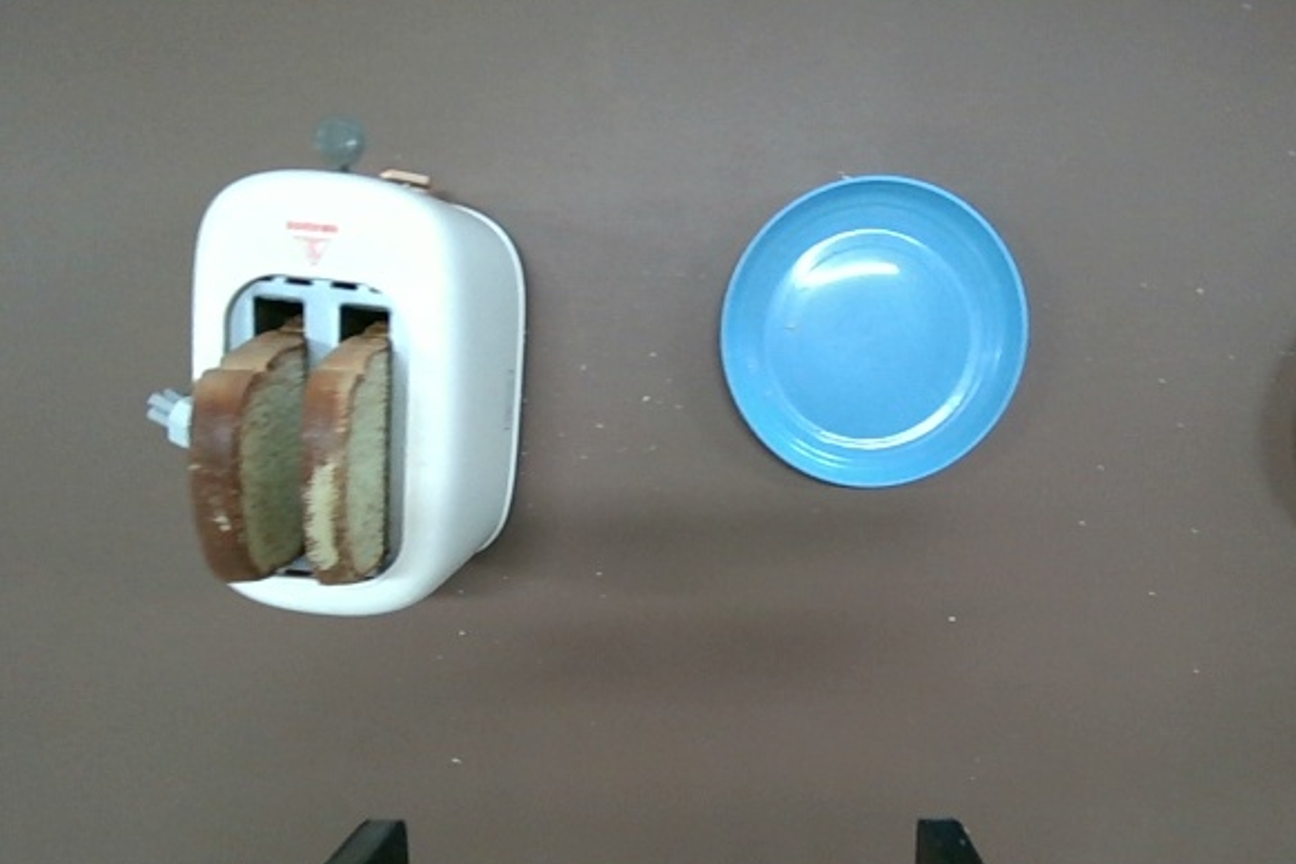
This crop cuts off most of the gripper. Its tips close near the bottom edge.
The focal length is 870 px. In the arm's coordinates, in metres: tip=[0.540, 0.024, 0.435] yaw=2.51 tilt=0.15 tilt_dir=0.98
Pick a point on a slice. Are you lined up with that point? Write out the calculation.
Slice: pixel (348, 390)
Going straight down, the gripper lands at: (700, 449)
Gap right in the image ≈ -0.143 m
Gap up in the image ≈ 0.067 m
Image right, in the arm's axes = (cos(yaw), sin(yaw)) = (cos(2.51), sin(2.51)) = (-0.807, 0.590)
Image up, in the arm's axes = (-sin(yaw), cos(yaw)) = (-0.590, -0.807)
Move = gap right · image right + gap up · image up = -0.143 · (-0.807, 0.590) + 0.067 · (-0.590, -0.807) = (0.076, -0.138) m
Goal = tip + move = (0.540, 0.024) + (0.076, -0.138) = (0.616, -0.114) m
Distance to move = √(0.076² + (-0.138)²) = 0.158 m
Lined up (within 0.02 m)? 0.158 ≥ 0.02, so no
